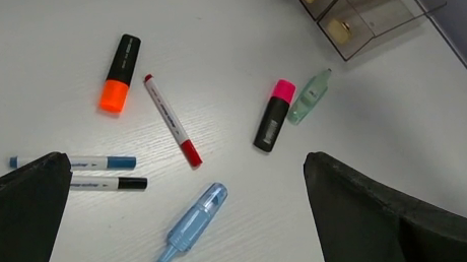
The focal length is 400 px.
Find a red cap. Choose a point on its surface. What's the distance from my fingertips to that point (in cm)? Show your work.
Where the fingertips would meet: at (186, 159), depth ≈ 14.9 cm
Red cap: at (189, 150), depth ≈ 44.4 cm
Ahead = object depth - fingertip depth = 44.4 - 14.9 = 29.5 cm
Right of the fingertips ≈ -0.8 cm
Down from the fingertips ≈ 2.2 cm
Total distance = √(ahead² + right² + down²) = √(29.5² + (-0.8)² + 2.2²) = 29.6 cm
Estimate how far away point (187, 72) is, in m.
0.497
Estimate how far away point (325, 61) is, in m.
0.588
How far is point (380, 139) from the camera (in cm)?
55.5
